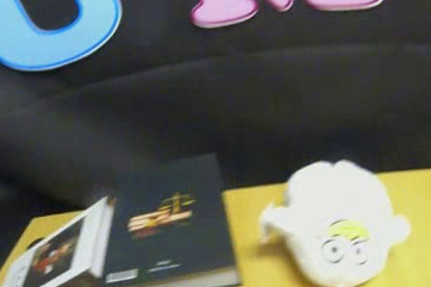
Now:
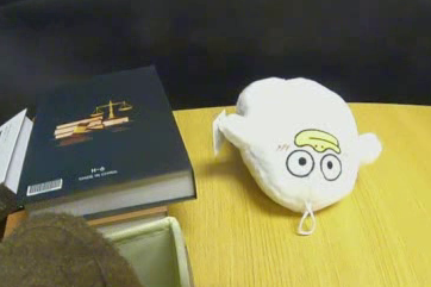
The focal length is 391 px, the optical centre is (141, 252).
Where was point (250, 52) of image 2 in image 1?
[303, 122]
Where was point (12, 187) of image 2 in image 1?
[96, 273]
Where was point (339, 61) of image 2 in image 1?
[385, 122]
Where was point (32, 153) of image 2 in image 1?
[112, 243]
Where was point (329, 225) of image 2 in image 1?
out of view
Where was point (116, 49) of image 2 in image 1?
[181, 129]
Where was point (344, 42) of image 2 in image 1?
[389, 106]
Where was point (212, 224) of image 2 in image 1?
out of view
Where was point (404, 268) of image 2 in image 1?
out of view
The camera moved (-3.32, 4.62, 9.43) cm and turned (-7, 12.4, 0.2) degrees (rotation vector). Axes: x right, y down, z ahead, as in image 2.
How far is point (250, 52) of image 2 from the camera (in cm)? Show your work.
Match in image 1: (303, 122)
Lens distortion: too large to triangulate
Depth ≈ 61.5 cm
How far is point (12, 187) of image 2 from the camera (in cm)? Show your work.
Match in image 1: (96, 273)
Lens distortion: too large to triangulate
Depth ≈ 39.4 cm
